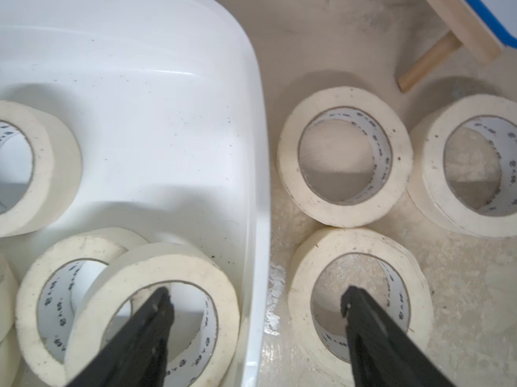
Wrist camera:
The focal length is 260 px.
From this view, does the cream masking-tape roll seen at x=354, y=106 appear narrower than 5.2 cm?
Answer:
no
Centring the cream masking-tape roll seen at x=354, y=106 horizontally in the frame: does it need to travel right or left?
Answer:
left
